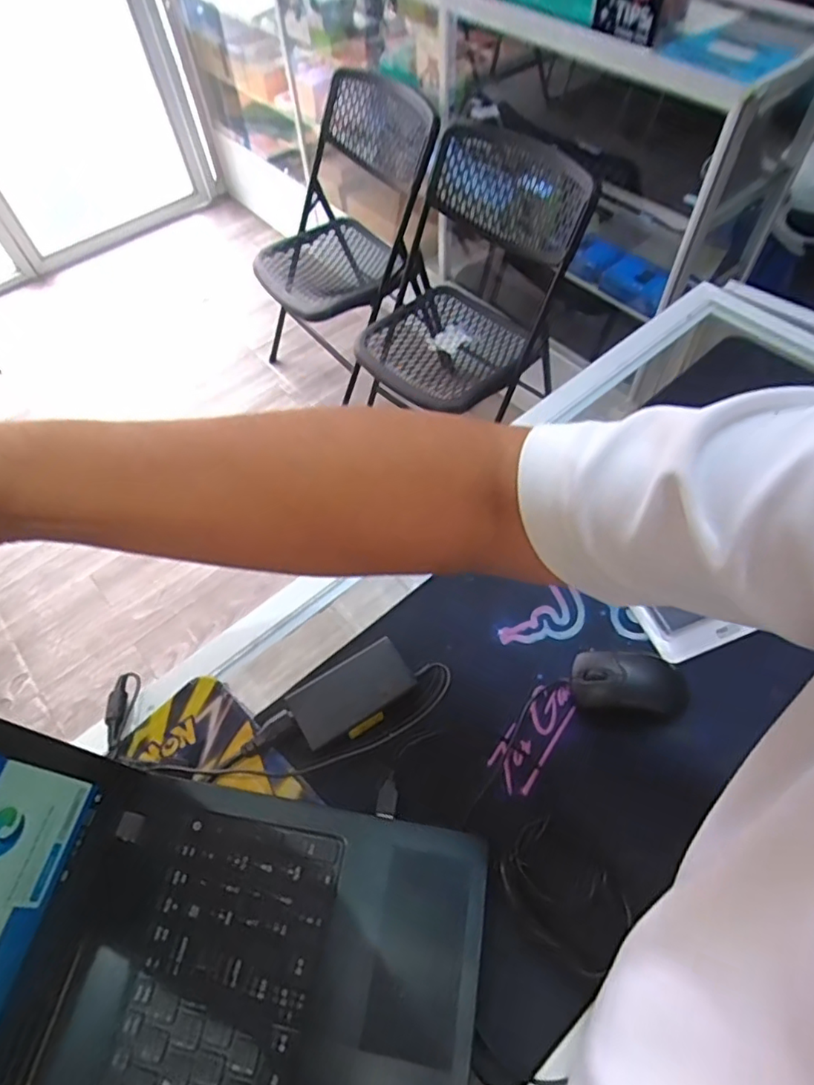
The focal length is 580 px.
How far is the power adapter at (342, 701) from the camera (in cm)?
46.7
